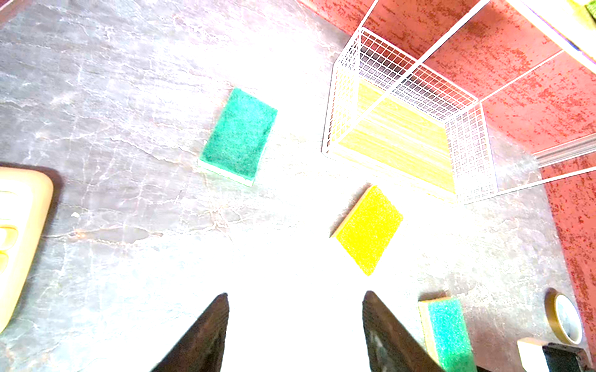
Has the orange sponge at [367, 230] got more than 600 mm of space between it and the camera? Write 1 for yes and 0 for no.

0

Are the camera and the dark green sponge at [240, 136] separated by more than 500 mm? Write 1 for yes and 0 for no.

0

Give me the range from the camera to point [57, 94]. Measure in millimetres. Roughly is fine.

231

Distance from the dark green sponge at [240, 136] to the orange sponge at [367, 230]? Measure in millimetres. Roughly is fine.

217

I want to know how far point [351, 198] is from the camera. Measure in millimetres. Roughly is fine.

339

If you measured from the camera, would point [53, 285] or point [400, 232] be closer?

point [53, 285]

